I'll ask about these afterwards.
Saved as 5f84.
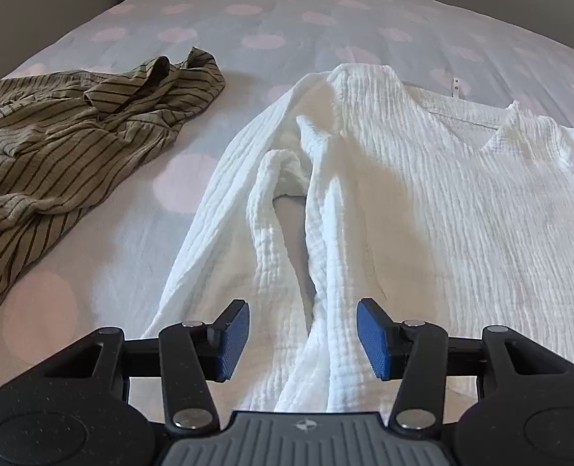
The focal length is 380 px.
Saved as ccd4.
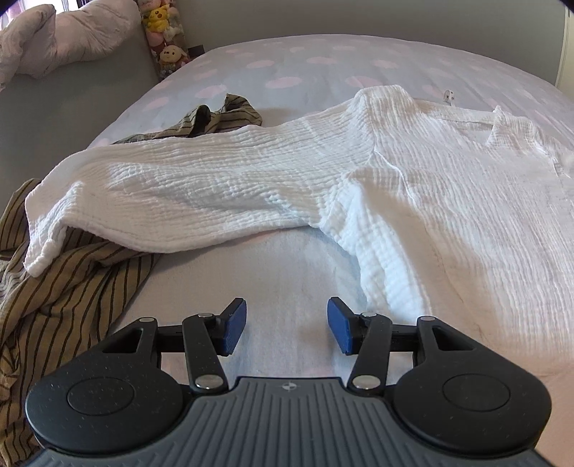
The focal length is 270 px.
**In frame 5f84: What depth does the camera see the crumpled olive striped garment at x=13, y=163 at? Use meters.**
0.265

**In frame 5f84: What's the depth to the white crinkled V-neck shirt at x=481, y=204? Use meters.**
0.336

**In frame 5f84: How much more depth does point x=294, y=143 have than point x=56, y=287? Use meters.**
0.103

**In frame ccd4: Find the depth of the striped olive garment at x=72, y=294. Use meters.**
0.164

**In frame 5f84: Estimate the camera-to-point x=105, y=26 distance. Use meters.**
0.617

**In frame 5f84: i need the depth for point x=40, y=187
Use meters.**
0.276

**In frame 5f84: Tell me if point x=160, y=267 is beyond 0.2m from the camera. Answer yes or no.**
Yes

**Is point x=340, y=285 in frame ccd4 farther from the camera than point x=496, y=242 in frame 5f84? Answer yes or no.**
No

